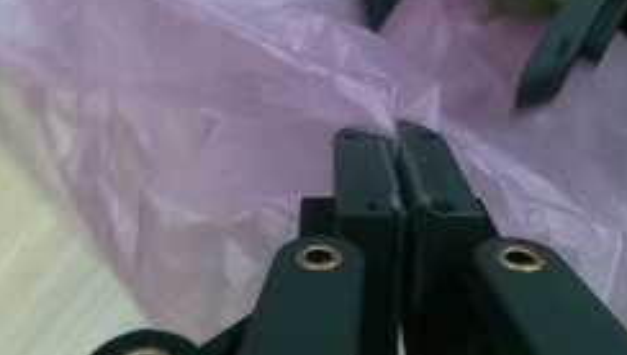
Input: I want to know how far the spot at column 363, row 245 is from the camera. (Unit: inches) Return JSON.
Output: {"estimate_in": 3.2}
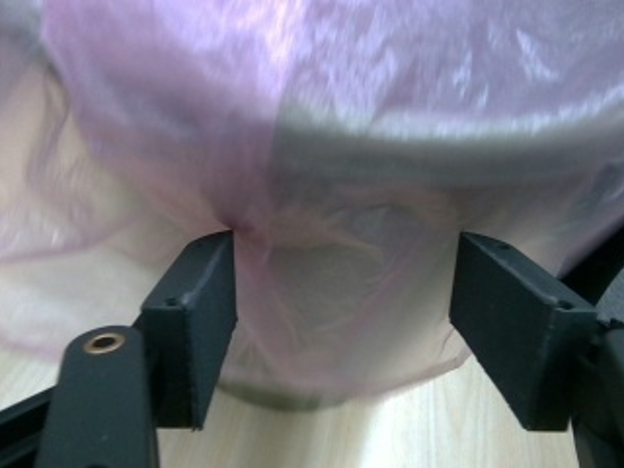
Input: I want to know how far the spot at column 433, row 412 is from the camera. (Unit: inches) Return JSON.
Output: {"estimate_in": 9.7}
